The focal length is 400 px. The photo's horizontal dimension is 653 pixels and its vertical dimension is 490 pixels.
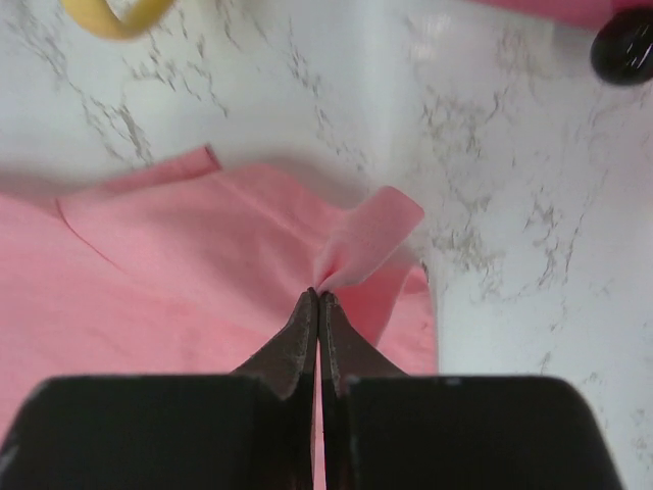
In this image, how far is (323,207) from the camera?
0.704ft

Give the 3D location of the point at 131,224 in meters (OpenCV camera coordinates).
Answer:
(-0.102, -0.011, 0.209)

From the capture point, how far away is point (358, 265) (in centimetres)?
16.6

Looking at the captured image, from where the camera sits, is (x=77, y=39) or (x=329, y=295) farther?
(x=77, y=39)

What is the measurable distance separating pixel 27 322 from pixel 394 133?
239 mm

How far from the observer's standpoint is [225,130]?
211mm

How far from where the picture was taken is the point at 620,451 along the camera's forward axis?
0.25m

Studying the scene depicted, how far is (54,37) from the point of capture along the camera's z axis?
20.2cm

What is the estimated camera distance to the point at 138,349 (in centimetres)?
23.7

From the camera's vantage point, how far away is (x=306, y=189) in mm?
214

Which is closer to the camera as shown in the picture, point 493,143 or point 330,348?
point 330,348

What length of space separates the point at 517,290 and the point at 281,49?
0.602ft

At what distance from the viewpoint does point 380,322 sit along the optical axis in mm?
223

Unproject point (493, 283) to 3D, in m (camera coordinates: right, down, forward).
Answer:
(0.096, 0.021, 0.225)

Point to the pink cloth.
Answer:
(369, 238)

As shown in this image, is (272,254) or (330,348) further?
(272,254)

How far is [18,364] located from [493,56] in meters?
0.32

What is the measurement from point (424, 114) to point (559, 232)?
3.89 inches
